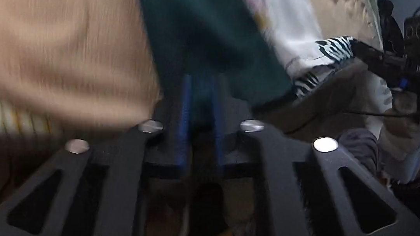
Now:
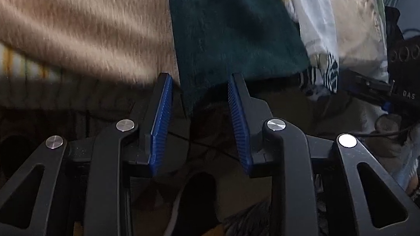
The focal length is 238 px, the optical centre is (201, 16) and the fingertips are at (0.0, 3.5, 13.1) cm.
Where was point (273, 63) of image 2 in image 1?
[254, 90]
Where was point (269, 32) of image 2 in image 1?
[248, 62]
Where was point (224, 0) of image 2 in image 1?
[201, 39]
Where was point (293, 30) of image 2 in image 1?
[272, 56]
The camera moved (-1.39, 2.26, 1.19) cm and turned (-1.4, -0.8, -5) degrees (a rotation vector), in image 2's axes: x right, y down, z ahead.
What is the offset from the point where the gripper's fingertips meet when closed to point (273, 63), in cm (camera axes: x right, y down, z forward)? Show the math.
In image 1: (254, 90)
Lens distortion: too large to triangulate
Depth by eye ≈ 16.0 cm
Right of the camera ≈ 5.1 cm
Down from the camera ≈ 3.3 cm
From the fingertips = (right, down, depth) - fingertips = (5.1, 3.3, 16.0) - (0.0, 3.5, 13.1) = (5.1, -0.2, 2.9) cm
Between the fingers? no
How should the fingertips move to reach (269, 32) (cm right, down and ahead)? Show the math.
In image 1: (248, 62)
Lens distortion: small
Corrected for the turn = (248, 62) rotated by (1.4, 0.8, 5) degrees = (247, 60)
Parallax in y = 60 - 32 = 28 px
Pixels from centre = 60 - 16 = 44 px
Depth = (focal length × move down - pixels from centre × move ahead) / parallax = (238 × 2.26 - 44 × 1.19) / 28 = (537.88 - 52.36) / 28 = 485.52 / 28 = 17.3 cm
Right of the camera = (x - centre x) × depth / focal length = (269 - 201) × 17.3 / 238 = 4.9 cm
Down from the camera = (y - centre y) × depth / focal length = (32 - 16) × 17.3 / 238 = 1.2 cm
From the fingertips = (right, down, depth) - fingertips = (4.9, 1.2, 17.3) - (0.0, 3.5, 13.1) = (4.9, -2.3, 4.2) cm
Between the fingers? no
